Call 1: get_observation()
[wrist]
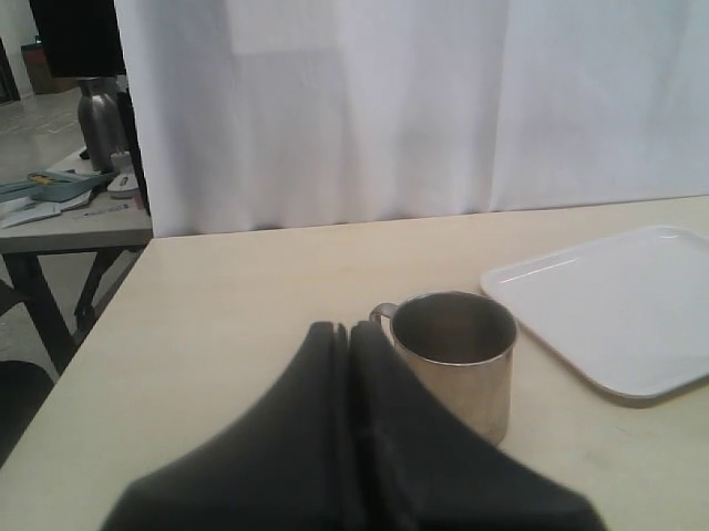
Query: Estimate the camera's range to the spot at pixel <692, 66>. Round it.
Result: 24 inches
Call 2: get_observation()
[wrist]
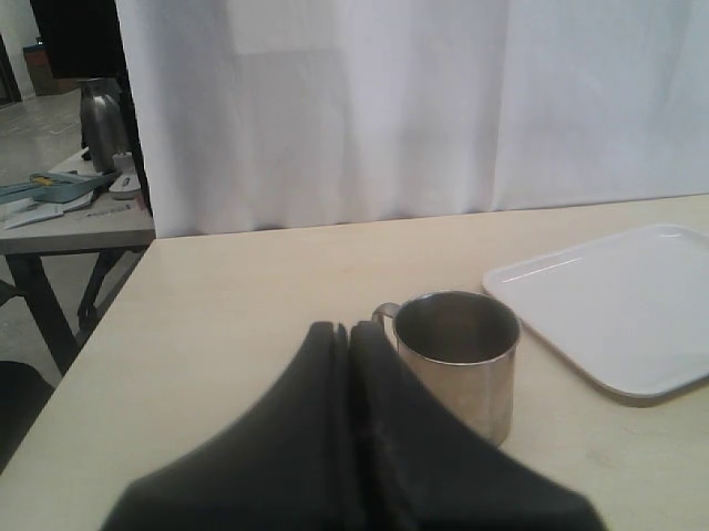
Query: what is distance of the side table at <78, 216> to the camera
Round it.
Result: 33 inches
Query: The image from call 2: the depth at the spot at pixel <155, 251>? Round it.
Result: 26 inches
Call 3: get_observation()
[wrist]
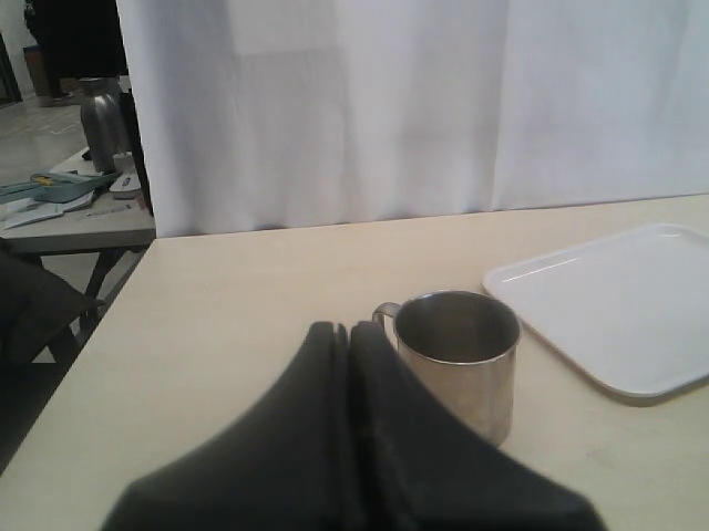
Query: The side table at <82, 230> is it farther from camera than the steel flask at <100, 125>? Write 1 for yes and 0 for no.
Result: 0
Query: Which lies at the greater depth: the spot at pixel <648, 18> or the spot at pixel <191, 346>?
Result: the spot at pixel <648, 18>
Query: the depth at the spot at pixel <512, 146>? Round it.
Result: 25 inches
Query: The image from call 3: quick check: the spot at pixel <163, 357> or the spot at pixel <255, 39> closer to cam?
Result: the spot at pixel <163, 357>
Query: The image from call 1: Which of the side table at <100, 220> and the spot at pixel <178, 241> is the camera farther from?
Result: the side table at <100, 220>
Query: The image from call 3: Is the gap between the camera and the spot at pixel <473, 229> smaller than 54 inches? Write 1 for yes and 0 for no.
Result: 1
